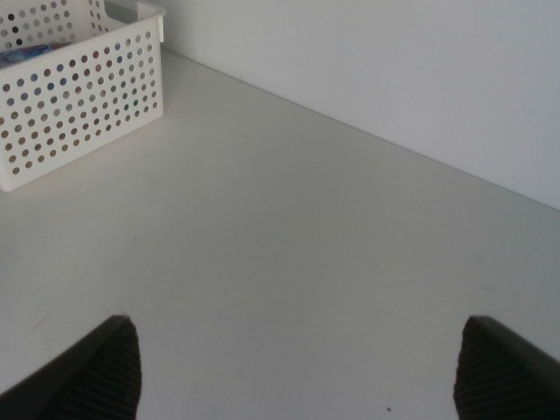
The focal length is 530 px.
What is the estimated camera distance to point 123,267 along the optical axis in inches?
20.00

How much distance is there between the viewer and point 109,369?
9.8cm

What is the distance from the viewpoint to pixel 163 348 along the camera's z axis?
1.451 feet

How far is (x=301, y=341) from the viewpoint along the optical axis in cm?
45.6

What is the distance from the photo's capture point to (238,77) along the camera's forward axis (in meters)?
0.847

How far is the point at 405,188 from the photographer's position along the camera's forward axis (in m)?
0.633

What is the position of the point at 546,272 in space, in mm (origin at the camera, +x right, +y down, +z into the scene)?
(264, 62, 529)

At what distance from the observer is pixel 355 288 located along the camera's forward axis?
19.98 inches

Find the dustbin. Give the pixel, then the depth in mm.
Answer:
(39, 86), 543 mm

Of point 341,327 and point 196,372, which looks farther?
point 341,327

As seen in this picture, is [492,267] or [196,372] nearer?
[196,372]

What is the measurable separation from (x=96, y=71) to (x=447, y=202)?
0.429 m

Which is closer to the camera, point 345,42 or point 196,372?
point 196,372

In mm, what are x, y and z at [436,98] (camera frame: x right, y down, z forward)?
(190, -135, 642)

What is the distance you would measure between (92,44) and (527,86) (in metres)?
0.472

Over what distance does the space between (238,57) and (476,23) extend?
0.376 metres

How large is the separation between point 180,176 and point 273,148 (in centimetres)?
13.2

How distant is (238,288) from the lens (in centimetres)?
49.9
